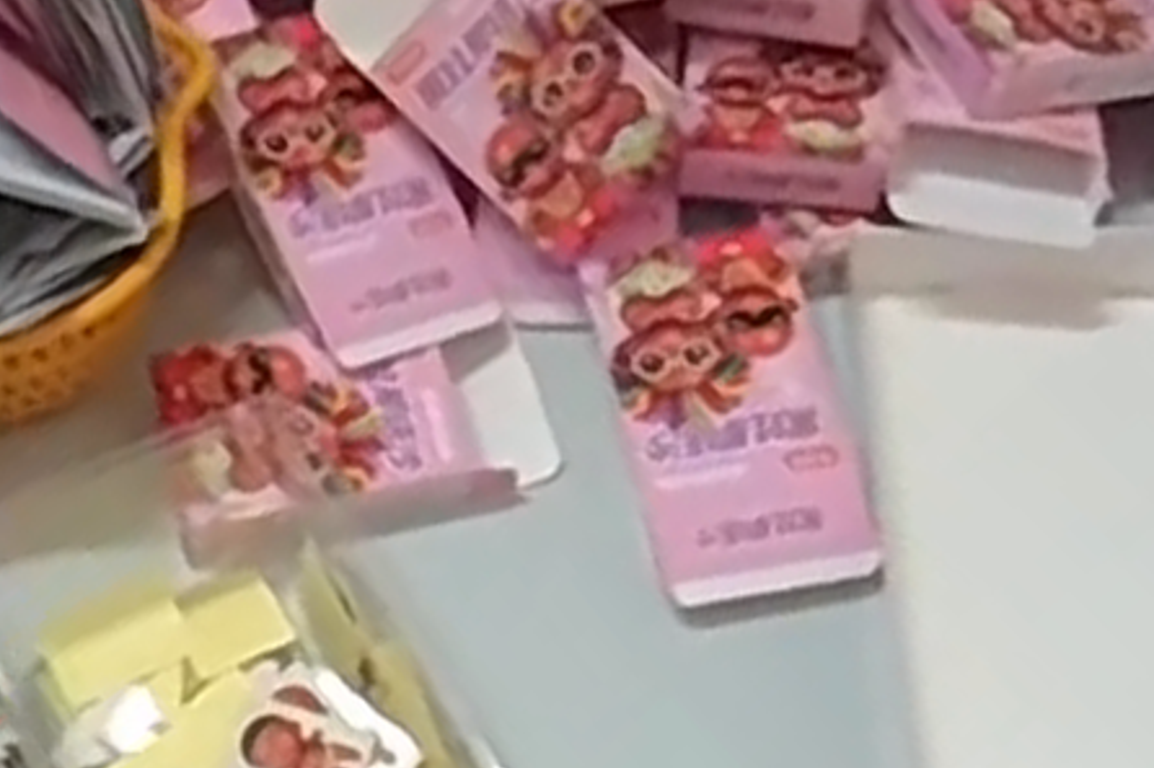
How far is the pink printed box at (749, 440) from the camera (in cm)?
57.8
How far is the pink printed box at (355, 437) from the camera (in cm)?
58.8
